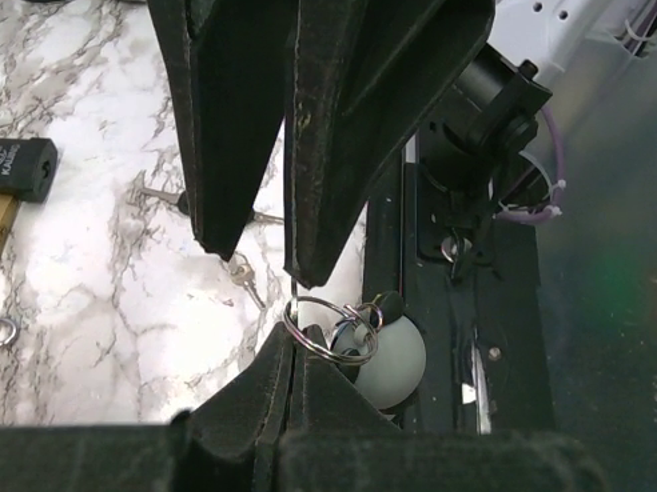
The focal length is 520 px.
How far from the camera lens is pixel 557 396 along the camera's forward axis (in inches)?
16.53

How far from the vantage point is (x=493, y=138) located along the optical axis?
403 mm

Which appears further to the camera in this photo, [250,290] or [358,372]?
[250,290]

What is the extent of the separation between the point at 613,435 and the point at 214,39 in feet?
1.432

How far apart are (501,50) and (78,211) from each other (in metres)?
0.362

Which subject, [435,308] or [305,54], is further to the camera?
[435,308]

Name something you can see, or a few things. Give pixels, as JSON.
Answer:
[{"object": "metal key ring", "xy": [325, 332]}]

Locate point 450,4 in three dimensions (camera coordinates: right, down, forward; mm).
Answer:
(29, -58, 129)

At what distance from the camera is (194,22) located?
10.4 cm

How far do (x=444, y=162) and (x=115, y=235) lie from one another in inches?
11.59

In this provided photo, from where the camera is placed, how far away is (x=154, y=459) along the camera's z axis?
0.034 meters

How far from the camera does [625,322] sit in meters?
0.467

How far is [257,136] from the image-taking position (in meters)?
0.133

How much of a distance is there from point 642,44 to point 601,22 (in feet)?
0.203

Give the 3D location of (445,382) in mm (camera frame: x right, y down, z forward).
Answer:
(93, 109, 413)

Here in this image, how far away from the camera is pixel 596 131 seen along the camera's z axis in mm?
591

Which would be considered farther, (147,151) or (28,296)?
(147,151)

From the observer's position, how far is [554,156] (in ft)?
1.839
